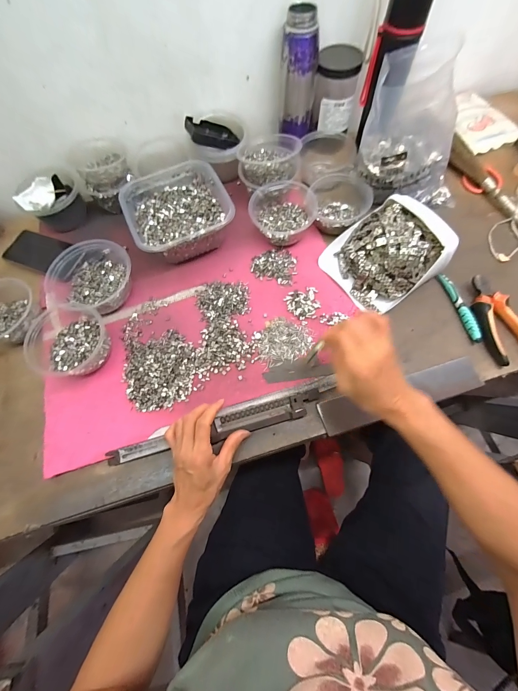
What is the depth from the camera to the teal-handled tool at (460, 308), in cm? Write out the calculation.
Edges: (442, 274), (479, 342)
Actual span parallel to the image plane ~ 12.9 cm
Apparent span = sqrt((479 - 442)**2 + (342 - 274)**2) = 77 px
Focal length ~ 290 px
Distance = focal length * actual span / apparent span = 290 * 12.9 / 77 = 48.6 cm
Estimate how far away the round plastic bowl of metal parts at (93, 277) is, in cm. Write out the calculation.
Edges: (44, 277), (130, 277)
Actual span parallel to the image plane ~ 14.6 cm
Apparent span = 130 - 44 = 86 px
Distance = focal length * actual span / apparent span = 290 * 14.6 / 86 = 49.2 cm
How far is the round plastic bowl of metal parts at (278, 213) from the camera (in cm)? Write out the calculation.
Edges: (248, 213), (316, 213)
Actual span parallel to the image plane ~ 12.4 cm
Apparent span = 316 - 248 = 68 px
Distance = focal length * actual span / apparent span = 290 * 12.4 / 68 = 52.9 cm
